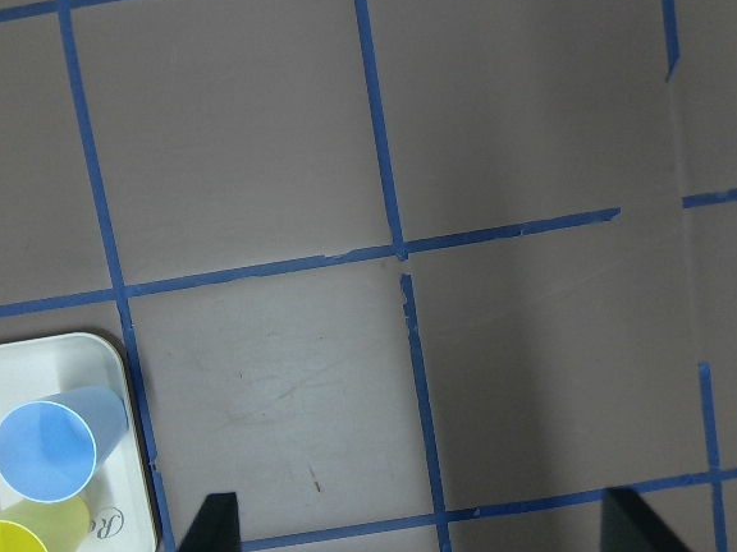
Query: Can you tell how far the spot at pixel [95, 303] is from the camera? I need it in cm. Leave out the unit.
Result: 50.1
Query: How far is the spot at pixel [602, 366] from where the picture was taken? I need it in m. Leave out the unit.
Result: 0.501
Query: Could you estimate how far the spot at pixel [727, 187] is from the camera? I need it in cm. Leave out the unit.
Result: 48.7
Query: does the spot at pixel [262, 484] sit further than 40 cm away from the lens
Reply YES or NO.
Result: YES
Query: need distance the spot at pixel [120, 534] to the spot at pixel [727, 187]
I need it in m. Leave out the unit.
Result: 0.597
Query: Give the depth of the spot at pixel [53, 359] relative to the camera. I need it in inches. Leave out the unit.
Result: 19.8
